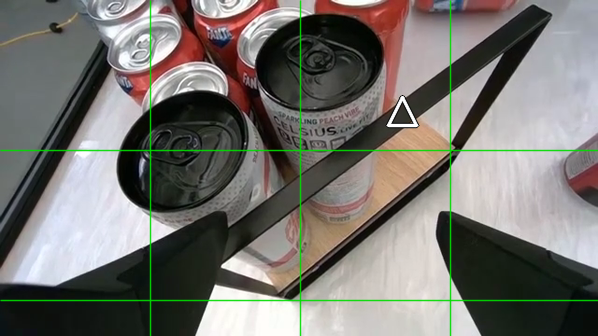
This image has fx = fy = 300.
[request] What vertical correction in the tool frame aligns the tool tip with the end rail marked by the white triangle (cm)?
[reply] 3.5 centimetres up.
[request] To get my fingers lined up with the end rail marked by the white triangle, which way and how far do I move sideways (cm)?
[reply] 3.4 centimetres right.
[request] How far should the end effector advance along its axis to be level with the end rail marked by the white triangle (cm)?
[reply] 3.7 centimetres.
